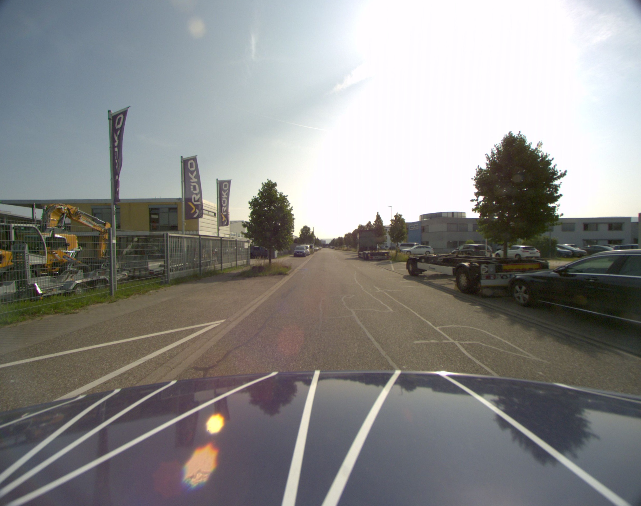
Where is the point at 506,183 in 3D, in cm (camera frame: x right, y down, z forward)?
(743, -279, 965)

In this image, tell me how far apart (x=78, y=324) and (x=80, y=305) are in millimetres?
1444

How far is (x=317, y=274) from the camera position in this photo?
15342 mm

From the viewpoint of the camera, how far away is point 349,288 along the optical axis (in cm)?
991

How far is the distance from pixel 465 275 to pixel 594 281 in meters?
2.94

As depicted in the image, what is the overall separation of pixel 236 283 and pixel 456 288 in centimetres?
902

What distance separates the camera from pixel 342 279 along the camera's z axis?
41.3 feet

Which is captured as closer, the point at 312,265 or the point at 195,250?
the point at 195,250

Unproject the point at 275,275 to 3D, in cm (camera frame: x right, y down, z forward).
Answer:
(-251, 124, 1328)

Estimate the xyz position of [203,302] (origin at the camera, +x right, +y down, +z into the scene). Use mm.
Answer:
(-3575, 1515, 7221)

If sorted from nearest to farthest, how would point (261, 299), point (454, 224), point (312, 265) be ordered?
1. point (261, 299)
2. point (312, 265)
3. point (454, 224)

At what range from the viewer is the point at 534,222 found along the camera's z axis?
9.26 metres

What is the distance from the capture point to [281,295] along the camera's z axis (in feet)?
29.0

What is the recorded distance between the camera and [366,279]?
41.7 feet

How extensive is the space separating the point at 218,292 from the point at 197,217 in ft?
16.1

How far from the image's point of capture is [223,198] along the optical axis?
50.4ft

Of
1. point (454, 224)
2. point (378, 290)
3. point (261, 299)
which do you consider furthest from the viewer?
point (454, 224)

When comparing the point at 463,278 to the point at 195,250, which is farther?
the point at 195,250

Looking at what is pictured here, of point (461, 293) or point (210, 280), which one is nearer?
point (461, 293)

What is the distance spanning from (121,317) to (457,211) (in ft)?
195

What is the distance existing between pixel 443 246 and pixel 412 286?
40.8 metres

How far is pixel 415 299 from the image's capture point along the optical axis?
7.97m

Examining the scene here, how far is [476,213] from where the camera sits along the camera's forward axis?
10.8 meters
